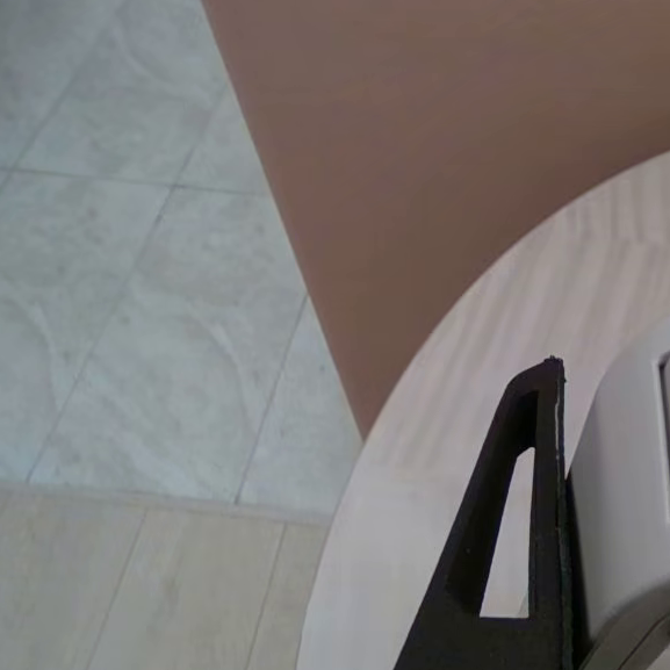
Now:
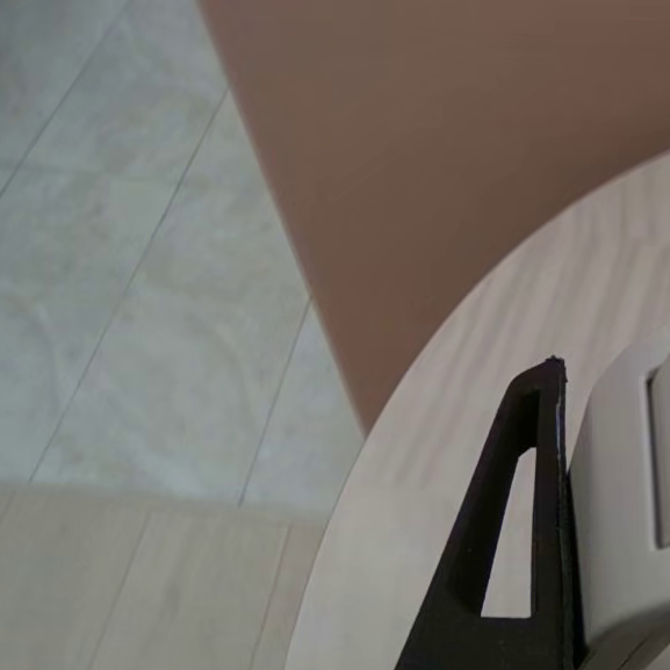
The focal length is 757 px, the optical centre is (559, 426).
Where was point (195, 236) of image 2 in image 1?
[189, 239]
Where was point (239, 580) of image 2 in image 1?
[236, 577]
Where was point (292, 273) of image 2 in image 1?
[285, 275]
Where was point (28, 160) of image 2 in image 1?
[22, 164]
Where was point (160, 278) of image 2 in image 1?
[155, 280]
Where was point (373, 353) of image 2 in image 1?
[371, 355]
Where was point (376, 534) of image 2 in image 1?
[386, 510]
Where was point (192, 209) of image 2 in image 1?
[186, 213]
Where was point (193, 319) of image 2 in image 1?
[188, 321]
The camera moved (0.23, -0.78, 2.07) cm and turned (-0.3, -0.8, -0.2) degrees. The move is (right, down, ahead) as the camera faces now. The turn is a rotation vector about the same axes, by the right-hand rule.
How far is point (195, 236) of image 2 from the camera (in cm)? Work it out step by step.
Same point in image 1: (189, 239)
Lens distortion: small
With the camera's turn undone = (189, 239) rotated by (0.3, 0.8, 0.2) degrees = (202, 235)
Disparity in x = 202 - 195 = 7 px, too small to triangulate
Depth by eye ≈ 132.7 cm
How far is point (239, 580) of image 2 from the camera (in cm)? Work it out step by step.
Same point in image 1: (236, 577)
Lens distortion: small
With the camera's turn undone = (236, 577) rotated by (0.3, 0.8, 0.2) degrees = (248, 571)
Disparity in x = 248 - 239 = 9 px, too small to triangulate
Depth by eye ≈ 102.5 cm
